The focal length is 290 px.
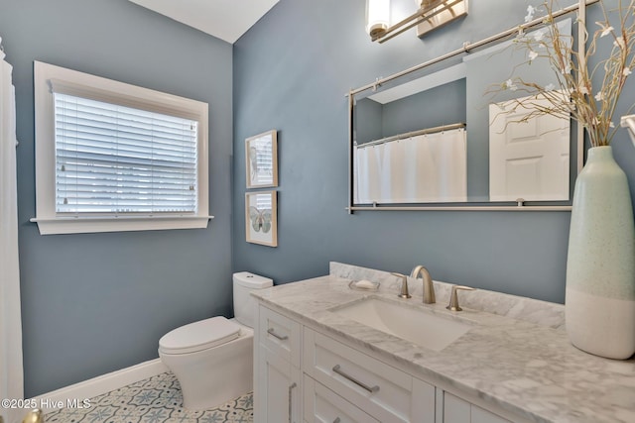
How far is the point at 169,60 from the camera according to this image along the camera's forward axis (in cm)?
228

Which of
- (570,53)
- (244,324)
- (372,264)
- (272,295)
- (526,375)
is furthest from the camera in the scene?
(244,324)

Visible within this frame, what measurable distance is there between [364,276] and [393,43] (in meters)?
1.17

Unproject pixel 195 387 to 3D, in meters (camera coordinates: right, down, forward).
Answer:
(-0.73, 1.07, 1.74)

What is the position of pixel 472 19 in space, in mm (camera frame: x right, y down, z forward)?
(614, -762, 1140)

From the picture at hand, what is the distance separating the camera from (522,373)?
0.66 m

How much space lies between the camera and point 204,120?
2.44m

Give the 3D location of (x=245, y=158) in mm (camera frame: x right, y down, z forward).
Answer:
(-614, -457, 2457)

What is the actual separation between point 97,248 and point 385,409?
2083 mm

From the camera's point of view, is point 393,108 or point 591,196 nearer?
point 591,196

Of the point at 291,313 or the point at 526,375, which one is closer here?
the point at 526,375

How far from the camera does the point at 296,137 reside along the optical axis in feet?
6.46

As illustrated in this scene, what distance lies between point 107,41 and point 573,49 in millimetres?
2613

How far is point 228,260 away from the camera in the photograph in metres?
2.59

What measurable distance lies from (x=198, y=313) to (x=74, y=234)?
3.48 feet

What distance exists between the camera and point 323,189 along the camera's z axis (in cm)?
178

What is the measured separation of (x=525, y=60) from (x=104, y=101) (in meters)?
2.42

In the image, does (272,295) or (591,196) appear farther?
(272,295)

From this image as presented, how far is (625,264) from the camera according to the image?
0.70 metres

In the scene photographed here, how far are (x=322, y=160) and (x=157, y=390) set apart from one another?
75.9 inches

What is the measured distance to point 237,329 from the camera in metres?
1.90

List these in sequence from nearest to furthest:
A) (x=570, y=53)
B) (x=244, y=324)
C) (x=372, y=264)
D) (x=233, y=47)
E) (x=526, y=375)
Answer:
(x=526, y=375) < (x=570, y=53) < (x=372, y=264) < (x=244, y=324) < (x=233, y=47)

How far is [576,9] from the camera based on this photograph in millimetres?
914
